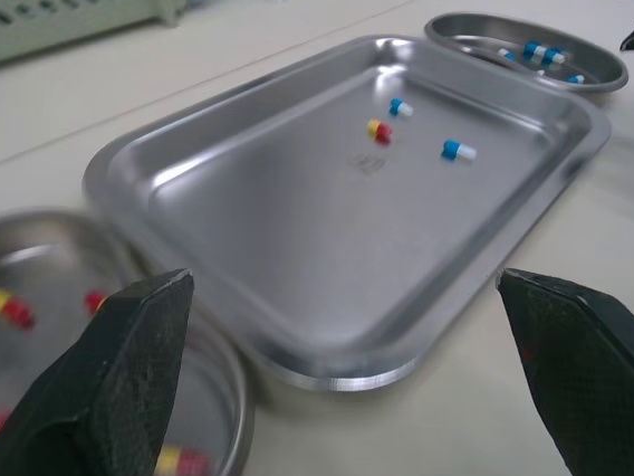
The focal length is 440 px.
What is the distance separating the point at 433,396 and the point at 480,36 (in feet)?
1.322

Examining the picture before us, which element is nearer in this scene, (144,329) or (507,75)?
(144,329)

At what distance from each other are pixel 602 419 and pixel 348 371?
0.100 m

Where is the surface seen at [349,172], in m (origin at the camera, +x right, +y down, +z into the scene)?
(0.022, -0.043, 0.289)

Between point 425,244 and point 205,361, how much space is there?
132 millimetres

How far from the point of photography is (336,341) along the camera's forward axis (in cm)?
19.5

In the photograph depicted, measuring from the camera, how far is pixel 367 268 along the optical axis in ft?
0.751

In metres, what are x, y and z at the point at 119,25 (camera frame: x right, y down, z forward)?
(-0.194, -0.210, 0.428)

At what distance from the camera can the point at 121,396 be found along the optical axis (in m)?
0.062

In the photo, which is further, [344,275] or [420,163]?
[420,163]

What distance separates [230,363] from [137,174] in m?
0.155

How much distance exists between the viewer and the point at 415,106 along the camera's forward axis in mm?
356

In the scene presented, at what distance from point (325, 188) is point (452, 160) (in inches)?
3.71

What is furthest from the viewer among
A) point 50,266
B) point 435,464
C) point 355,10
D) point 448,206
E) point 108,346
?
point 355,10

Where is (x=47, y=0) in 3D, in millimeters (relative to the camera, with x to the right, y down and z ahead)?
(-232, -205, 373)

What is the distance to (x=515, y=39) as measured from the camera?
0.441m

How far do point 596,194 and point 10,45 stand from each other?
469 mm

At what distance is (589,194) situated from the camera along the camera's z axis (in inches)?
11.01

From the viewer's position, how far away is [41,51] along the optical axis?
15.90 inches

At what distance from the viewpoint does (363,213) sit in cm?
26.0

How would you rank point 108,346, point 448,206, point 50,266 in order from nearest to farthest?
point 108,346 → point 50,266 → point 448,206

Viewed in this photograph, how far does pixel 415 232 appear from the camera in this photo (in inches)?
9.82
